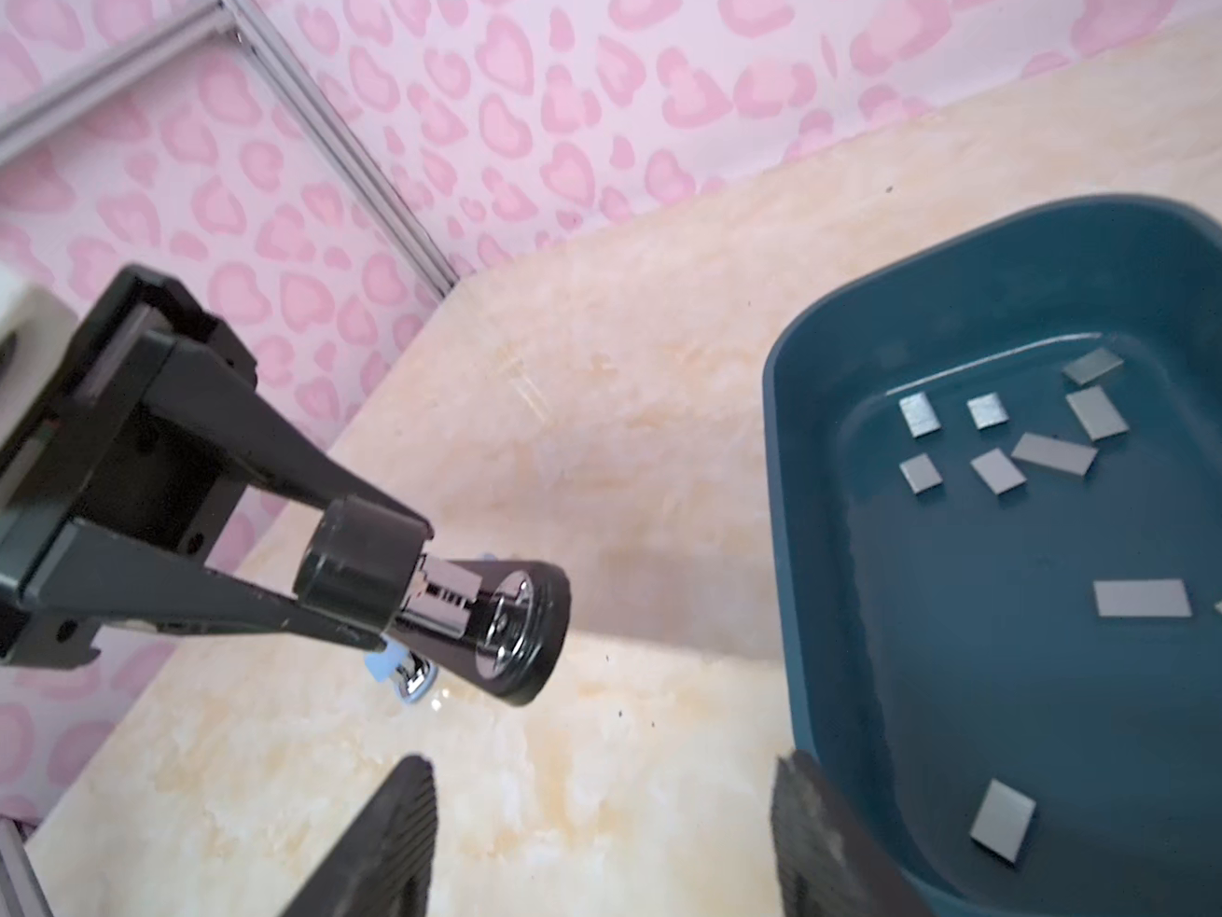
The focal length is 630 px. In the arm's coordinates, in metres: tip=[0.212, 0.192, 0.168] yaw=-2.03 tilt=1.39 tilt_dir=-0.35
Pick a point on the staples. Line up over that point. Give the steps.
Staples: at (1143, 597)
Going straight down, the gripper lands: below the image
Gap right in the image: about 0.117 m
Gap up in the image: about 0.086 m
Image right, in the arm's axes = (cos(yaw), sin(yaw)) = (cos(-2.03), sin(-2.03)) = (-0.443, -0.896)
Image up, in the arm's axes = (-sin(yaw), cos(yaw)) = (0.896, -0.443)
Move = gap right * image right + gap up * image up = 0.117 * (-0.443, -0.896) + 0.086 * (0.896, -0.443) = (0.025, -0.143) m
Target = tip + move = (0.212, 0.192) + (0.025, -0.143) = (0.237, 0.049) m
Distance to move = sqrt(0.025^2 + (-0.143)^2) = 0.145 m
Lined up before the move (within 0.02 m)? 0.145 >= 0.02, so no
